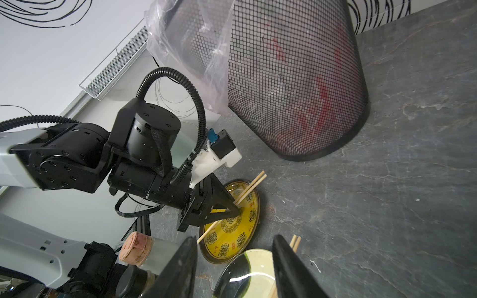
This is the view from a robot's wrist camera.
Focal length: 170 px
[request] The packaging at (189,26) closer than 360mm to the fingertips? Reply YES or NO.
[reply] YES.
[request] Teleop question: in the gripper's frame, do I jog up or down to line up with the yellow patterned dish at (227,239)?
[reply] Down.
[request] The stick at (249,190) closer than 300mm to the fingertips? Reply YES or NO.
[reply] YES.
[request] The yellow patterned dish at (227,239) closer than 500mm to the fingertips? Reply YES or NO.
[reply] YES.
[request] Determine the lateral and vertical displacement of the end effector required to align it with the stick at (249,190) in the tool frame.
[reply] Right: 26mm, then down: 114mm.
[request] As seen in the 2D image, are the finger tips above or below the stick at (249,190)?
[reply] Below.
